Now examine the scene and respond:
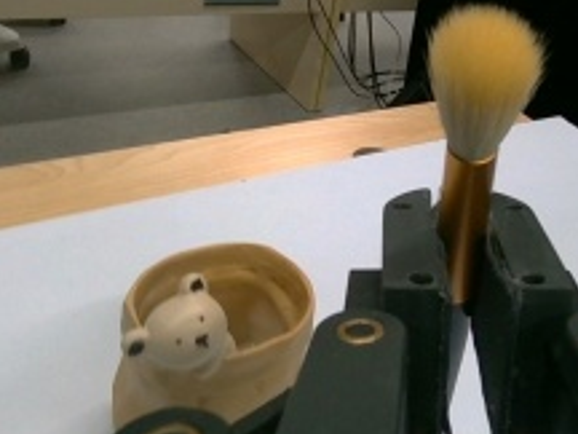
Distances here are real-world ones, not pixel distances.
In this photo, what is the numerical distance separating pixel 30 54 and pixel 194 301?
1925 mm

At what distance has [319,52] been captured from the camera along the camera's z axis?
5.816 feet

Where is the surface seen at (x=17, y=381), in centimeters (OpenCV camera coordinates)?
(-12.5, 7.7, 30.1)

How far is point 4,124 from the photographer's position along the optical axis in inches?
62.72

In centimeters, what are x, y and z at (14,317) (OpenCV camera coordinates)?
(-13.9, 5.2, 33.1)

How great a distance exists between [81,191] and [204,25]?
200.4 centimetres

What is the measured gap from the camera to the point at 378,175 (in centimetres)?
48.3

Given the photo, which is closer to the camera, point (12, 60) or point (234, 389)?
point (234, 389)

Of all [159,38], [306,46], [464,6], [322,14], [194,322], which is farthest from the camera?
[159,38]

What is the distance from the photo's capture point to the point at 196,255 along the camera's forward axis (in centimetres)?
27.3

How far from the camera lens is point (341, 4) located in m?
1.699

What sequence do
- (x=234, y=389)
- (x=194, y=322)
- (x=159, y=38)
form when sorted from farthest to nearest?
(x=159, y=38) → (x=234, y=389) → (x=194, y=322)

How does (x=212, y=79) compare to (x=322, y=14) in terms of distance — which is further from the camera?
(x=212, y=79)

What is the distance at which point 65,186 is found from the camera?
455 millimetres

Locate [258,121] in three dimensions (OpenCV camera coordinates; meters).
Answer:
(-0.084, -0.285, 1.783)

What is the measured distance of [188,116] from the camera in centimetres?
174.8

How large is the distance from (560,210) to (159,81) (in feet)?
5.256

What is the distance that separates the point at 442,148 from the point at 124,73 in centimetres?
155.2

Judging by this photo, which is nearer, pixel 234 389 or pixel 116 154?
pixel 234 389

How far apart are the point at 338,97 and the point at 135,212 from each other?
5.235 feet

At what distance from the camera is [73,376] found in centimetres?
30.6

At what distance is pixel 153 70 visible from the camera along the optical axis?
1.939 m

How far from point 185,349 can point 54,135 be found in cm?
150.5
